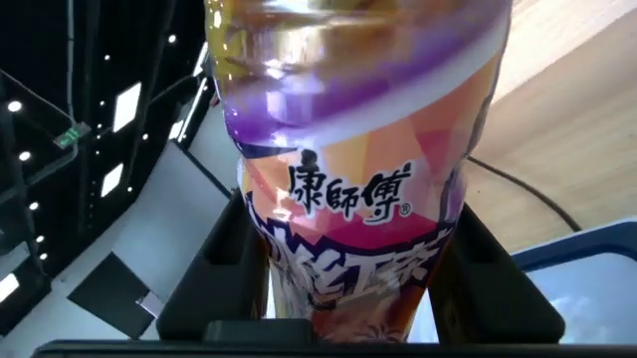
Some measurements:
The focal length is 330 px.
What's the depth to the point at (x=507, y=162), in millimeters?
Its depth is about 373 millimeters.
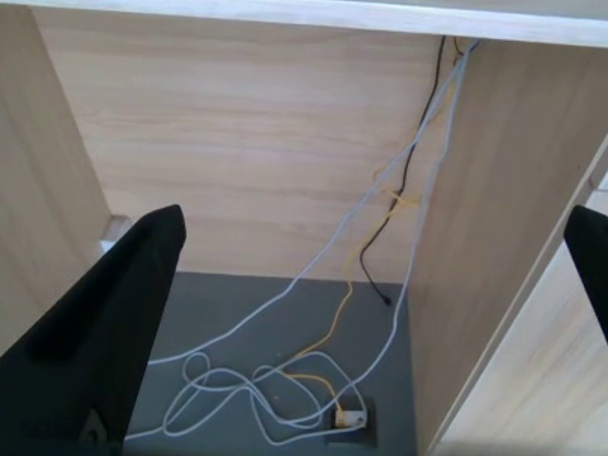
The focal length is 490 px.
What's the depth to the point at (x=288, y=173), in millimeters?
Its depth is about 1107 millimeters.
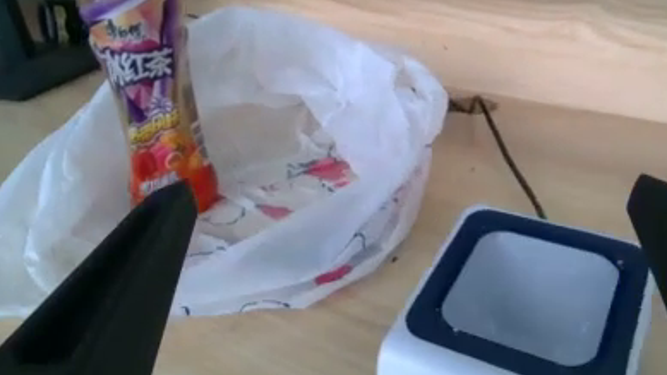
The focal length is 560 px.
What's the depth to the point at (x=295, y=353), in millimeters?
Its depth is about 310 millimeters.
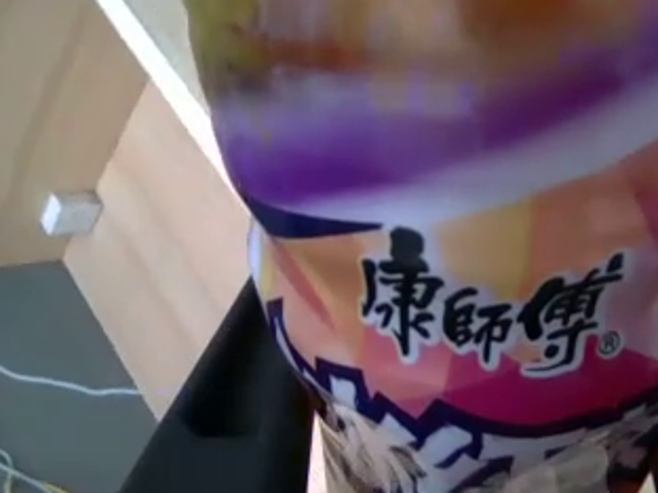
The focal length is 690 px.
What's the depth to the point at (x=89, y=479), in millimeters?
Its depth is about 1267 millimeters.
